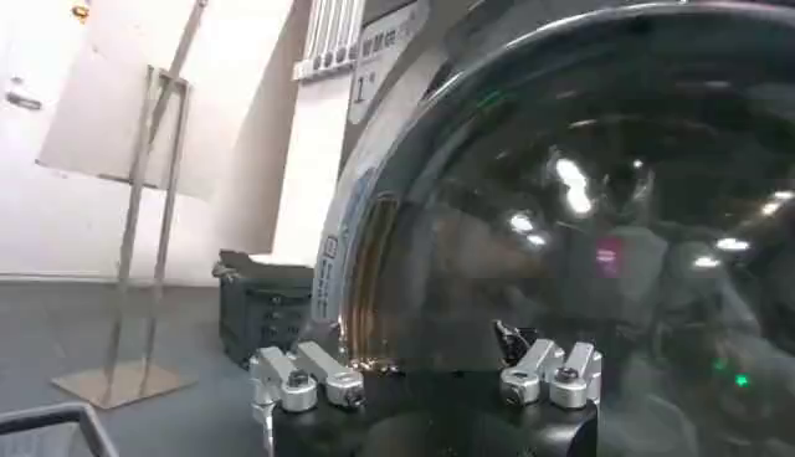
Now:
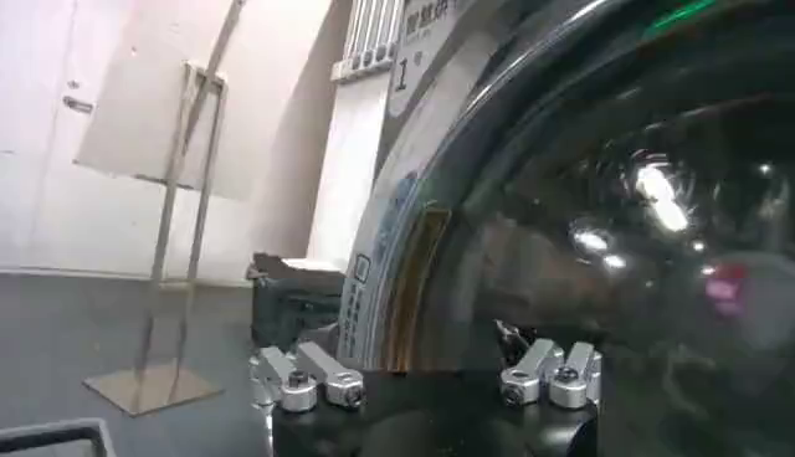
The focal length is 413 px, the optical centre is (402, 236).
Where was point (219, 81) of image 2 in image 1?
[182, 81]
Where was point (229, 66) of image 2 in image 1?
[191, 66]
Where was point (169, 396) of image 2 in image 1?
[140, 391]
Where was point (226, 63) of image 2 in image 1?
[189, 64]
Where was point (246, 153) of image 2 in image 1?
[211, 152]
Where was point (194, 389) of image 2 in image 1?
[164, 383]
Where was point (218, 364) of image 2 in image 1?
[186, 360]
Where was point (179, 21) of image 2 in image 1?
[141, 23]
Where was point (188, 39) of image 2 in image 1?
[150, 40]
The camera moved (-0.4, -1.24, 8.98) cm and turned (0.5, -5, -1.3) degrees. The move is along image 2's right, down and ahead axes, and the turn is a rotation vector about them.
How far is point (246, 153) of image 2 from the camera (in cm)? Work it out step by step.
Match in image 1: (211, 152)
Lens distortion: small
Without the rotation = (211, 152) rotated by (-0.5, 5, 1.3) degrees = (255, 155)
Disparity in x = 255 - 246 = 9 px, too small to triangulate
Depth ≈ 147.1 cm
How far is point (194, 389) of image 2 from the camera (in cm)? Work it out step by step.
Match in image 1: (164, 383)
Lens distortion: small
Without the rotation = (164, 383) rotated by (-0.5, 5, 1.3) degrees = (206, 376)
Disparity in y = 376 - 389 = -13 px
Pixels from centre = 376 - 236 = 140 px
Depth = (focal length · move down - pixels from centre · move ahead) / disparity = (413 · (-1.24) - 140 · 8.98) / (-13) = (-512.12 - 1257.2) / (-13) = -1769.32 / (-13) = 136.1 cm
